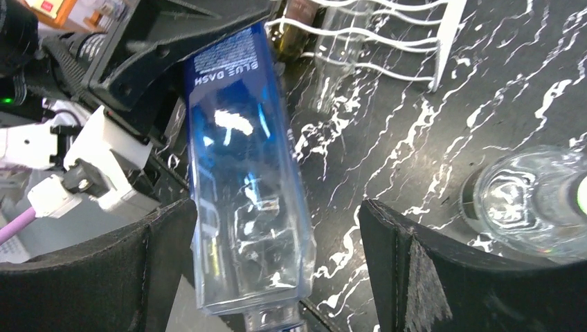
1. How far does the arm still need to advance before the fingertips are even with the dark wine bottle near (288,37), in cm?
33.7 centimeters
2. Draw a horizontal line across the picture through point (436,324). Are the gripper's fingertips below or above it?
above
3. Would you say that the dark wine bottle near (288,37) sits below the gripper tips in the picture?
no
